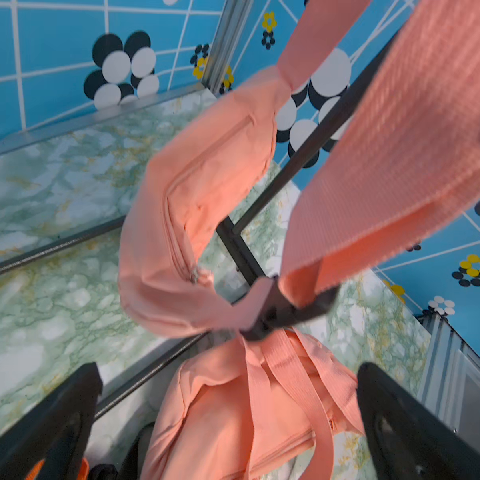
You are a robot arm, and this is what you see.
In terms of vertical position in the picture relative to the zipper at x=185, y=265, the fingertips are further down.
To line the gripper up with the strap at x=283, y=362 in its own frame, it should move 7.8 cm to the right and 21.5 cm down.
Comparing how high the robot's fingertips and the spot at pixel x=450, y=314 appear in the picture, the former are lower.
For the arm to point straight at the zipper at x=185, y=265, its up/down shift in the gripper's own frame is 5.8 cm down.
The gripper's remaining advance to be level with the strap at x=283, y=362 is 17.2 cm.
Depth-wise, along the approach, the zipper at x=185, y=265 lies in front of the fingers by 14.8 cm.
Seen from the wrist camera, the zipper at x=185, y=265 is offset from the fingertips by 3.6 cm to the left.
